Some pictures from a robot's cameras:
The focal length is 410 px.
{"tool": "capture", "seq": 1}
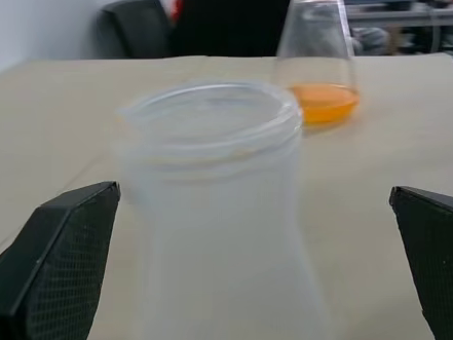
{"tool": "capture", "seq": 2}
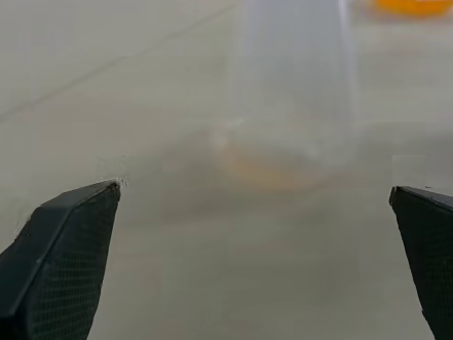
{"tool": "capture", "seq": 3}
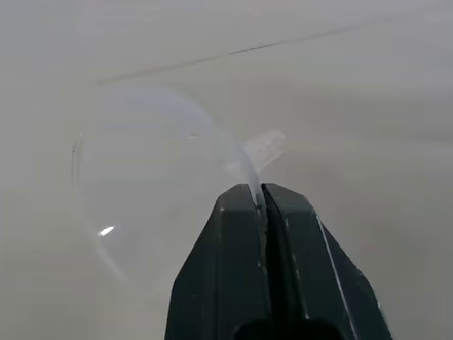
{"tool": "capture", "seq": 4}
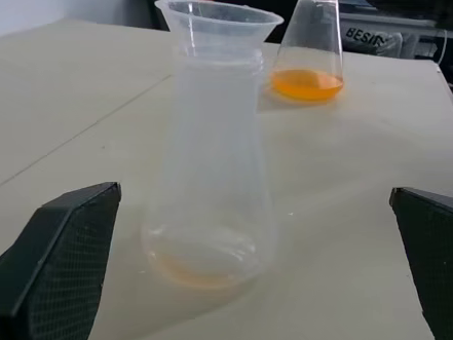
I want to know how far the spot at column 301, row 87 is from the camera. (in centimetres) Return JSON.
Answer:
{"answer_cm": 49.3}
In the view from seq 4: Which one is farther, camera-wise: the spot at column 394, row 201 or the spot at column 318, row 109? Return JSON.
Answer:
{"answer": "spot at column 318, row 109"}
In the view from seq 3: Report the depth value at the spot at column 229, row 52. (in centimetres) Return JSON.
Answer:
{"answer_cm": 29.4}
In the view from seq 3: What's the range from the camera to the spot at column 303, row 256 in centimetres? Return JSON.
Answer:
{"answer_cm": 6.5}
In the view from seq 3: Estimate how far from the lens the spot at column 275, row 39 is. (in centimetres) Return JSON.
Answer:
{"answer_cm": 31.1}
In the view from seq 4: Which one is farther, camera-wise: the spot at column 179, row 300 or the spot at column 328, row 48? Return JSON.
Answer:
{"answer": "spot at column 328, row 48"}
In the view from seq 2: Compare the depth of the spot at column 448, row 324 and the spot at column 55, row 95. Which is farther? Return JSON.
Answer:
{"answer": "spot at column 55, row 95"}
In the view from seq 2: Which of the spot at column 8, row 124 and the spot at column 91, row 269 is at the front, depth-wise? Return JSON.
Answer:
{"answer": "spot at column 91, row 269"}
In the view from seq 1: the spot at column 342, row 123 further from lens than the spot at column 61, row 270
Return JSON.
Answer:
{"answer": true}
